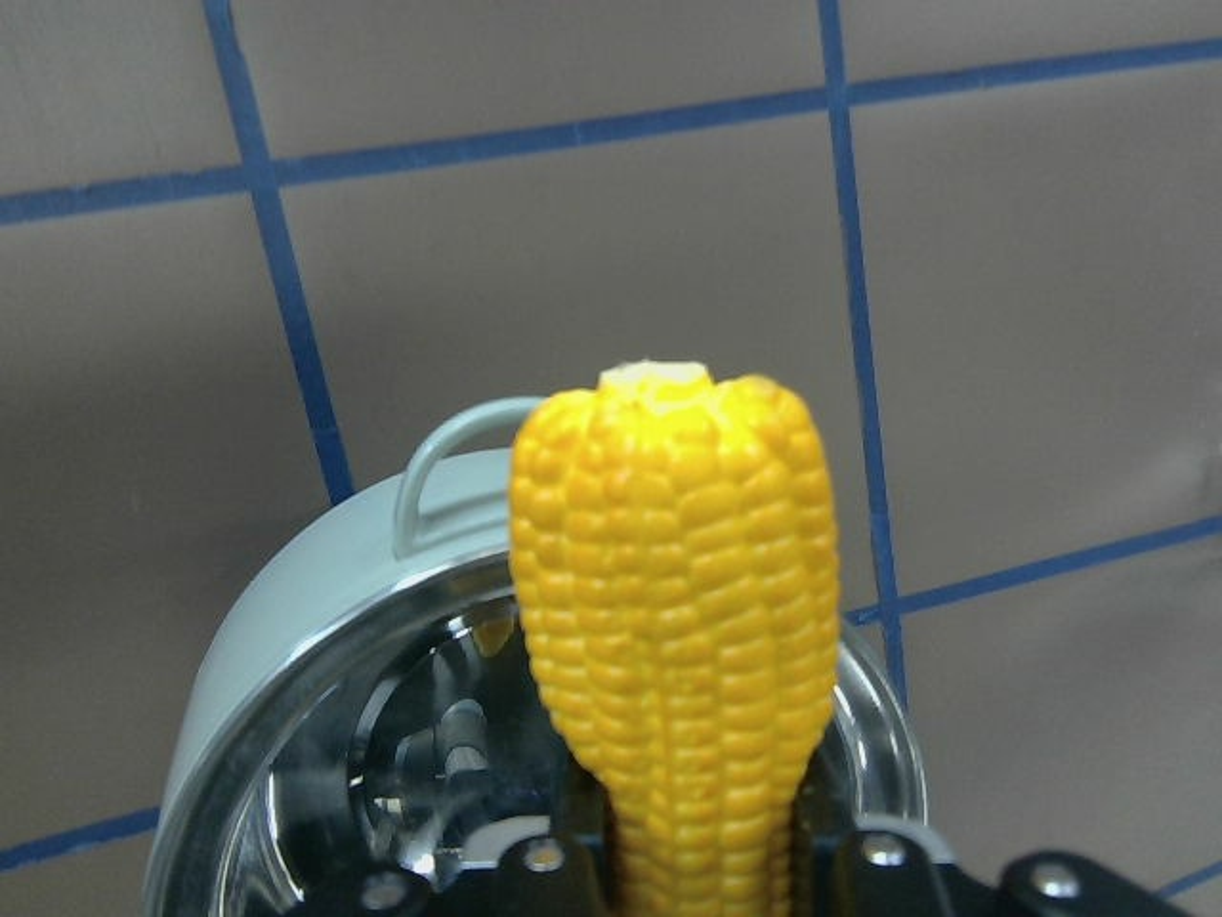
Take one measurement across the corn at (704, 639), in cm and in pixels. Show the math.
Real size ≈ 4.5 cm
Endpoints: (526, 639), (839, 639)
Apparent size = 839 − 526 = 313 px
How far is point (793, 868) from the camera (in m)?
0.134
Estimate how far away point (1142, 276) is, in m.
0.441
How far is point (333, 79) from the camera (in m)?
0.325
